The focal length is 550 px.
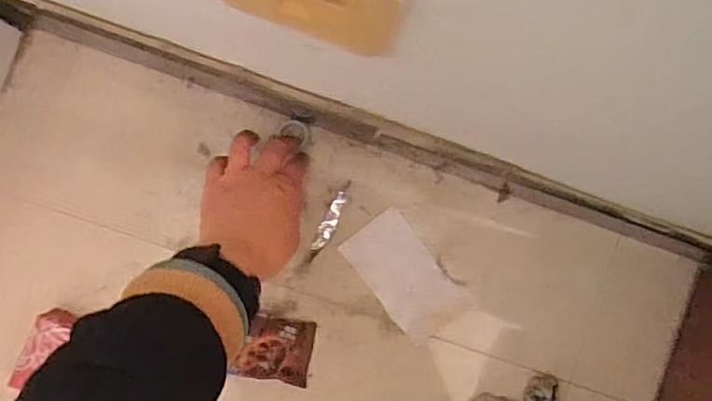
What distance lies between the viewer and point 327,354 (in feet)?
1.765

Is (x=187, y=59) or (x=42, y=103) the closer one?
(x=187, y=59)

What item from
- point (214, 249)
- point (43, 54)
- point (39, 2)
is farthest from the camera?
point (43, 54)

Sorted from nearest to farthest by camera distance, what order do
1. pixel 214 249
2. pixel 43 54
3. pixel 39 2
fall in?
pixel 214 249 < pixel 39 2 < pixel 43 54

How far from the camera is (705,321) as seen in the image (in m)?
0.521

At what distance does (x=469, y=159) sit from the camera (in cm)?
44.0

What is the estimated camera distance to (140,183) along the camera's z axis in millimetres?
529

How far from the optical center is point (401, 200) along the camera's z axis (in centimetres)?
53.7

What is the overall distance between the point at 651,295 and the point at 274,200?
15.38 inches

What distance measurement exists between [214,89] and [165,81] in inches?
1.86

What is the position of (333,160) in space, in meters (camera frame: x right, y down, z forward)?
(-0.022, -0.038, 0.534)

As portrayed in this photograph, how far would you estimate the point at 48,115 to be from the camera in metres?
0.522

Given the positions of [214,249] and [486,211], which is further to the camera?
[486,211]

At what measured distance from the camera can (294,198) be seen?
1.437 ft

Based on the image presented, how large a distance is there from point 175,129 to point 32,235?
16.5 cm

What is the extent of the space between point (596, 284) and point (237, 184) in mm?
371

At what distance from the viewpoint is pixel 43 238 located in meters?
0.519

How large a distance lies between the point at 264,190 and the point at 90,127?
0.716 ft

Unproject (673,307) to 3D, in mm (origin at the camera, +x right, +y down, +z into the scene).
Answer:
(315, 106, 551)

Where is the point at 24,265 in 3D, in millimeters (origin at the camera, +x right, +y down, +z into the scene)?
(-308, 60, 516)

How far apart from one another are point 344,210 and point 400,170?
6.6cm

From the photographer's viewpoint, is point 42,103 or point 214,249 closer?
point 214,249

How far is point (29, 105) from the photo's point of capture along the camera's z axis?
0.520 metres
